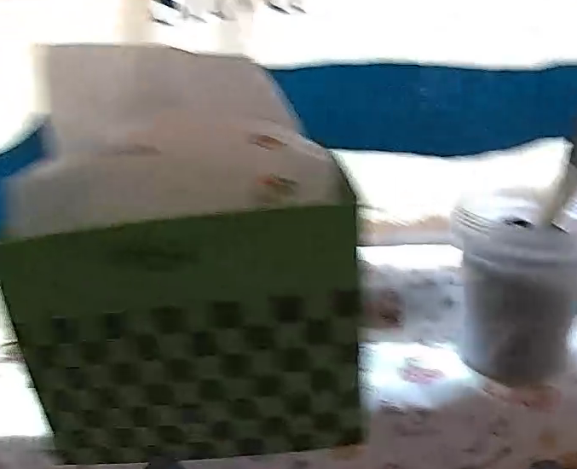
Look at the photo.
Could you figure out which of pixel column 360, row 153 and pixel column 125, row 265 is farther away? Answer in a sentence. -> From the camera's viewpoint, the farther of pixel column 360, row 153 and pixel column 125, row 265 is pixel column 360, row 153.
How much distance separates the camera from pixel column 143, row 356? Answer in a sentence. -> The estimated depth of pixel column 143, row 356 from the camera is 22.5cm.
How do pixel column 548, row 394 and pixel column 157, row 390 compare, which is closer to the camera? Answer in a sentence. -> Between pixel column 548, row 394 and pixel column 157, row 390, the one closer to the camera is pixel column 157, row 390.
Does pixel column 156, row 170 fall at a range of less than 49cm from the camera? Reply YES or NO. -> YES.
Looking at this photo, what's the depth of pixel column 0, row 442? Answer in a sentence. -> The z-distance from the camera to pixel column 0, row 442 is 27.0cm.
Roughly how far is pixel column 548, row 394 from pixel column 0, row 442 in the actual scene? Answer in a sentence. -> The straight-line distance between pixel column 548, row 394 and pixel column 0, row 442 is 33.8cm.
